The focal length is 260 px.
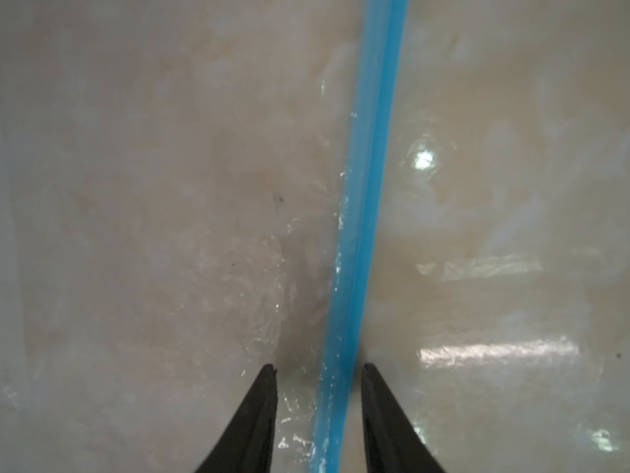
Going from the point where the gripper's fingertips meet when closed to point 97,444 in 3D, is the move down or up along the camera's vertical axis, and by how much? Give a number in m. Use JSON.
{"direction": "down", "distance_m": 0.037}

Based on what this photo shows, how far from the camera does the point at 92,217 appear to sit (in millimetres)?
97

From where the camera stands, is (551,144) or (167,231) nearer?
(551,144)

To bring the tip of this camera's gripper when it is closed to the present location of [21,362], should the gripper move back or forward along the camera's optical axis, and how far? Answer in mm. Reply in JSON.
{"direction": "forward", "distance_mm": 19}

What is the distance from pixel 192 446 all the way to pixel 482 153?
14.9cm

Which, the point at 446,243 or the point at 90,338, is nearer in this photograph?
the point at 446,243

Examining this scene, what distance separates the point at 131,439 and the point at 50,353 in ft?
0.156

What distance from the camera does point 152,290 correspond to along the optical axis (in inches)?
3.94

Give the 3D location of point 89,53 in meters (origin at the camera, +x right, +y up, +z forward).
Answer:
(-0.072, 0.055, 0.085)

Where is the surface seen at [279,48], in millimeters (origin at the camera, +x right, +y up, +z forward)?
(-10, 52, 77)

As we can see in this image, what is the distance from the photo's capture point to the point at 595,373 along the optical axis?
8.5cm

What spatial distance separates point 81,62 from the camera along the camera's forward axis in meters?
0.086

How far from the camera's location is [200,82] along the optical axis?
82mm

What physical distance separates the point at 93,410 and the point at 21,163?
0.096m

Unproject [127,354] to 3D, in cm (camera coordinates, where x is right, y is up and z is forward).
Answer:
(-7.4, -4.3, 10.8)

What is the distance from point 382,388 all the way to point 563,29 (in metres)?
0.105

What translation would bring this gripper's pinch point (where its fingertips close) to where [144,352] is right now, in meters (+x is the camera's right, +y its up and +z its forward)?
(-0.069, 0.006, 0.010)

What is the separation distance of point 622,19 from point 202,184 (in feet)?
0.405

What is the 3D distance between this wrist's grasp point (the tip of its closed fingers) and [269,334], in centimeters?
2.4

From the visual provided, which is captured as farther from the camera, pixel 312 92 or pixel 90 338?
pixel 90 338

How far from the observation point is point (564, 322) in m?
0.082

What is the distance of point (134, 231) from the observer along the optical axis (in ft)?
0.314

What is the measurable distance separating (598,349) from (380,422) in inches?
2.93

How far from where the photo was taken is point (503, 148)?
7.4 centimetres

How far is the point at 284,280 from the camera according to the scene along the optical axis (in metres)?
0.092
